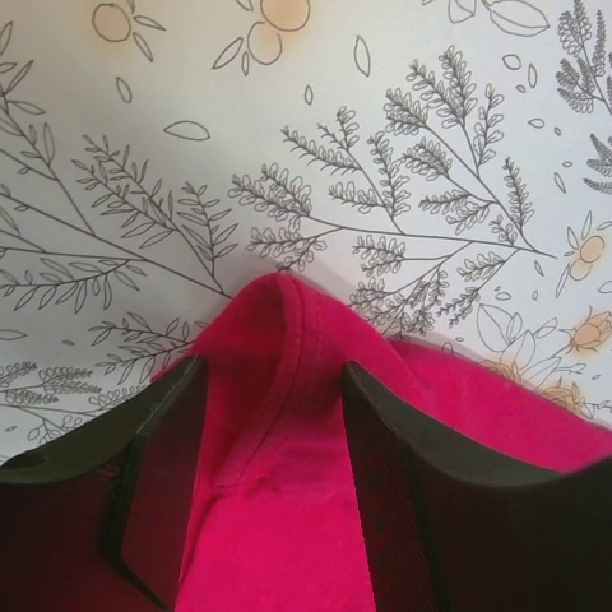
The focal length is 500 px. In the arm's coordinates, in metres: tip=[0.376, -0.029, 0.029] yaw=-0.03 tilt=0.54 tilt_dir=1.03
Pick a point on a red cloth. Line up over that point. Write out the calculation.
Red cloth: at (274, 529)
Spot straight below the gripper: (269, 371)
Offset right in the picture ≈ 0.005 m
Offset up in the picture ≈ -0.078 m
Picture right, in the arm's axes = (cos(yaw), sin(yaw)) = (cos(-0.03), sin(-0.03)) = (1.000, -0.030)
Picture up, in the arm's axes = (-sin(yaw), cos(yaw)) = (0.030, 1.000)
Move = offset right × picture right + offset up × picture up = 0.005 × (1.000, -0.030) + (-0.078) × (0.030, 1.000) = (0.003, -0.078) m
Target = tip + move = (0.376, -0.029) + (0.003, -0.078) = (0.379, -0.107) m
Length of the move = √(0.003² + (-0.078)²) = 0.078 m
Lined up to begin with (within 0.02 m)? 0.078 ≥ 0.02, so no
